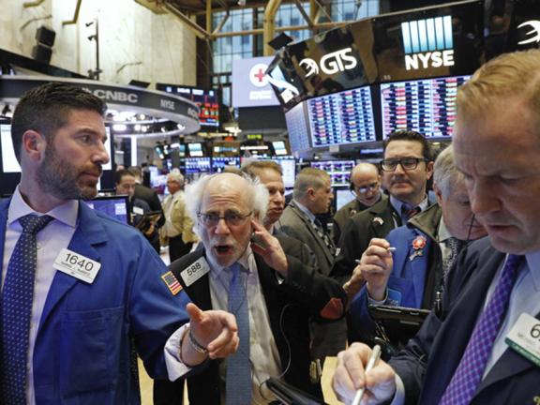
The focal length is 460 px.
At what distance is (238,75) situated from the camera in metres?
13.2

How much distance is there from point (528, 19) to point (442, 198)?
408 cm

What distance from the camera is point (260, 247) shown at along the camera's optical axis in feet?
6.55

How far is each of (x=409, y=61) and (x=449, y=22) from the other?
24.1 inches

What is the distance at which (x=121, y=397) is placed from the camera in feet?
4.88

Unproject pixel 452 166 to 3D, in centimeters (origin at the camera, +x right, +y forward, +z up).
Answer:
(69, 175, 14)

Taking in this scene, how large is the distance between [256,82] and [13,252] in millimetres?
12093

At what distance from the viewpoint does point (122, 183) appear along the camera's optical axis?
20.7 ft

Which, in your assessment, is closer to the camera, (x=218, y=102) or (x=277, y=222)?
(x=277, y=222)

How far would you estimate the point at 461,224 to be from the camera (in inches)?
67.8

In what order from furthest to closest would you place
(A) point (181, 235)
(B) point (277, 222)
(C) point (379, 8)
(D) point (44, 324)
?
(C) point (379, 8) → (A) point (181, 235) → (B) point (277, 222) → (D) point (44, 324)

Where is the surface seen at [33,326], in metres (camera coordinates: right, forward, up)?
(-0.74, 1.43, -0.39)

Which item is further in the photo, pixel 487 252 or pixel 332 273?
pixel 332 273

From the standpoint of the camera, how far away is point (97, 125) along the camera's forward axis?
64.8 inches

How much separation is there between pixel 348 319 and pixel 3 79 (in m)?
7.48

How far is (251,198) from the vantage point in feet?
6.74

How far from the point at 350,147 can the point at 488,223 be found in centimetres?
602

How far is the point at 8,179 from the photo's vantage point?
2.74 metres

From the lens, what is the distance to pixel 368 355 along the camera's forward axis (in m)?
1.07

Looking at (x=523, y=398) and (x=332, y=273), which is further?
(x=332, y=273)

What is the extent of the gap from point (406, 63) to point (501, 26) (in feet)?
3.45

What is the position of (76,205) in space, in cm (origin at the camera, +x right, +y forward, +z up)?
(-68, 162, -1)

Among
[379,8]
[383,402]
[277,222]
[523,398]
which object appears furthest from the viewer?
[379,8]
